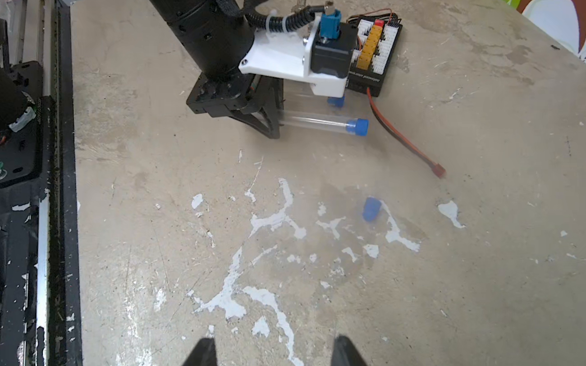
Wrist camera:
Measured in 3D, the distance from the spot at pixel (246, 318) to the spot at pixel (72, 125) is 32.4 cm.
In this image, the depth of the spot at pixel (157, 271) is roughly 29.0 cm.
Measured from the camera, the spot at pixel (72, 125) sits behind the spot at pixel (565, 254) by 5.7 cm.
